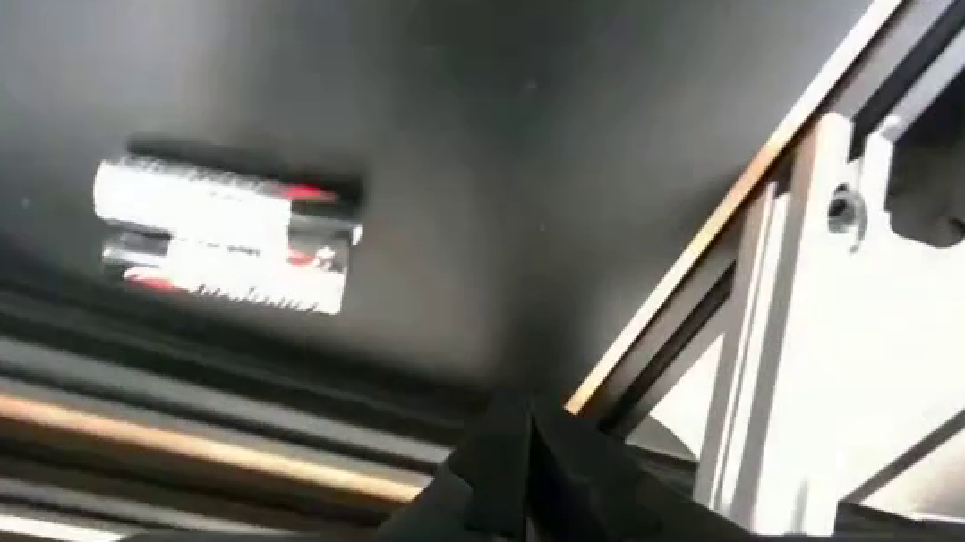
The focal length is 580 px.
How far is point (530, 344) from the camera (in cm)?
16.9
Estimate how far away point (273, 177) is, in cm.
12.8
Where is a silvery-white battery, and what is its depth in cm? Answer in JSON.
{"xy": [231, 237], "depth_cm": 12.6}
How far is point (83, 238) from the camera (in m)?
0.133
